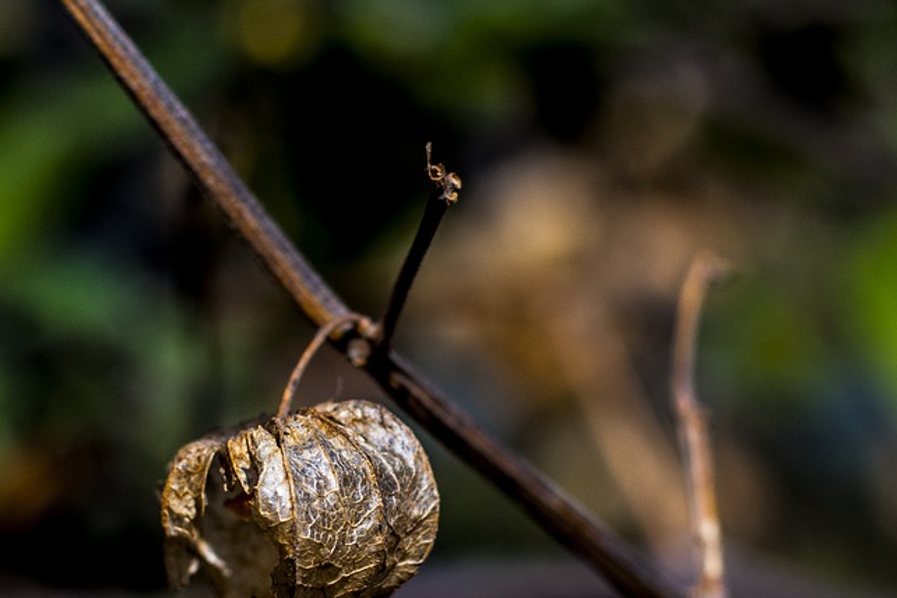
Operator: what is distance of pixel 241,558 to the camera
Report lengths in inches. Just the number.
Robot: 8.2
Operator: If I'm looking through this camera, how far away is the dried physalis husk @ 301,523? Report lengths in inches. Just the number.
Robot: 7.4
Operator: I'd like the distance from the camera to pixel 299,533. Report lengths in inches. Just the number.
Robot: 7.4
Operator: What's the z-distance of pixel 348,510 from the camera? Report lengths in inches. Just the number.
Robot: 7.4
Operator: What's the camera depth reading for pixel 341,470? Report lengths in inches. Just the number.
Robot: 7.5
